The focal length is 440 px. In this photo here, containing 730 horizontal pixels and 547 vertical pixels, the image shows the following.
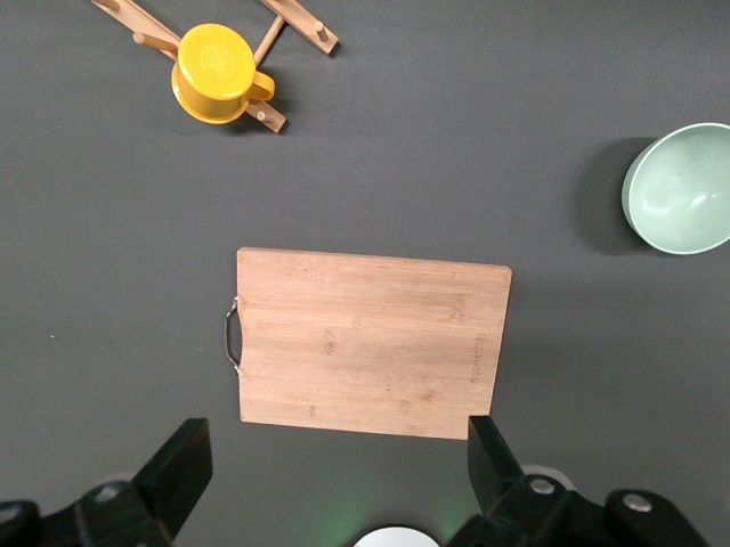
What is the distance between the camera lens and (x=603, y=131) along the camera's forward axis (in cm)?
49.5

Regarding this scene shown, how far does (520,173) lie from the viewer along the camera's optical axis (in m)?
0.510

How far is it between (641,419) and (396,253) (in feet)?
1.315

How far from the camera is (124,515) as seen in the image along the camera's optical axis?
9.5 cm

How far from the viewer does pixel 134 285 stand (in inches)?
22.21

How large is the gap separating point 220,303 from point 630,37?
22.10 inches

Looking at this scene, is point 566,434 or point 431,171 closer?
point 431,171

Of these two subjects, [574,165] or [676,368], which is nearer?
[574,165]

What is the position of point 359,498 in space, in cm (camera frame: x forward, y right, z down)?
(63.4, -1.2, 31.8)

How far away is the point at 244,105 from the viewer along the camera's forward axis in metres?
0.458

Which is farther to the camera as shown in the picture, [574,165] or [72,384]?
[72,384]

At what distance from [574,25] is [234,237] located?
45.0 cm

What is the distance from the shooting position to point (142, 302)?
1.869 ft

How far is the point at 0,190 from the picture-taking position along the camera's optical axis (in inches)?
21.17

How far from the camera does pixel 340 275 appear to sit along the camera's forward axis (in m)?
0.539

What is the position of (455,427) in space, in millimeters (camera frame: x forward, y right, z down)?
(588, 116, 200)

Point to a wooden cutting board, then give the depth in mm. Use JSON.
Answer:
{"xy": [371, 342], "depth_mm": 560}

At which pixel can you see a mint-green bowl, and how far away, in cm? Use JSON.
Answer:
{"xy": [682, 188], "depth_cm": 49.7}

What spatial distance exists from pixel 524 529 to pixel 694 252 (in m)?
0.514
